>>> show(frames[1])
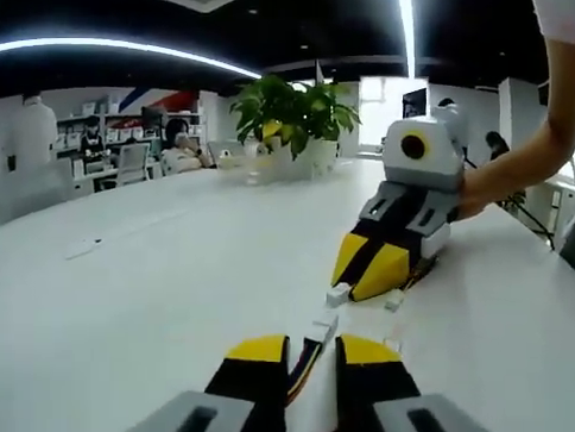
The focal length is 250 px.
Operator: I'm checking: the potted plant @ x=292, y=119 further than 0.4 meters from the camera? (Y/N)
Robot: Y
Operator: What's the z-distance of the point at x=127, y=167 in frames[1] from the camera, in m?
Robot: The point at x=127, y=167 in frames[1] sits about 2.59 meters away.
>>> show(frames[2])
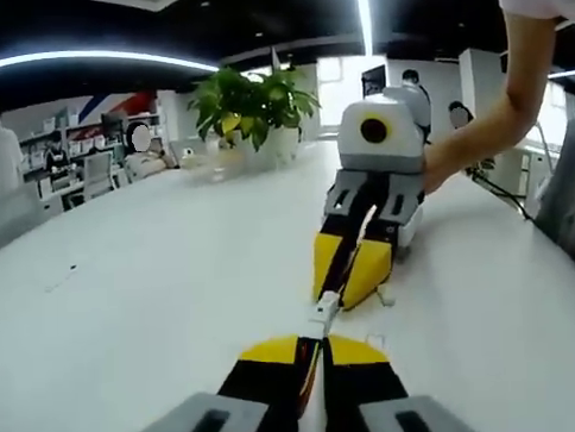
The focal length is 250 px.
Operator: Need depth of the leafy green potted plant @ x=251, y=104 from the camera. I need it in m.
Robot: About 0.61 meters.
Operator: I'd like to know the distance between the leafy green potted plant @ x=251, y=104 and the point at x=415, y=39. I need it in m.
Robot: That's roughly 5.11 meters.
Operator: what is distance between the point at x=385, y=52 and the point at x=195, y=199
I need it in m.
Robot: Around 5.72 meters.
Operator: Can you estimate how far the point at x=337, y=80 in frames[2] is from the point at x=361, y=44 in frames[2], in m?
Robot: approx 1.03 meters
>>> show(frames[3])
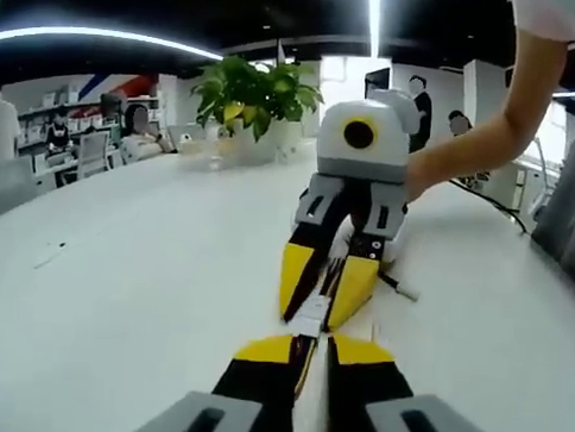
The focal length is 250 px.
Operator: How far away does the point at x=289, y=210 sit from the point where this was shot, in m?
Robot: Around 0.33 meters.
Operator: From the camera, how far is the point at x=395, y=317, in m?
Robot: It's about 0.14 meters away.
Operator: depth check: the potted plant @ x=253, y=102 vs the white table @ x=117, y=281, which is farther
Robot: The potted plant, by depth.
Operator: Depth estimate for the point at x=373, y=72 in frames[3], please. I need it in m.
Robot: It's about 2.62 meters away.
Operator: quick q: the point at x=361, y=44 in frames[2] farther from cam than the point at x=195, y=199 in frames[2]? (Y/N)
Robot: Y
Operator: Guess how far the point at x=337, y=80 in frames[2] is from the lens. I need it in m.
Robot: It's about 4.87 meters away.
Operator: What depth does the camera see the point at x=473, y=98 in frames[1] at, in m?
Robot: The camera is 3.86 meters from the point at x=473, y=98 in frames[1].
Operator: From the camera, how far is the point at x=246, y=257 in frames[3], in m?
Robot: Around 0.22 meters.
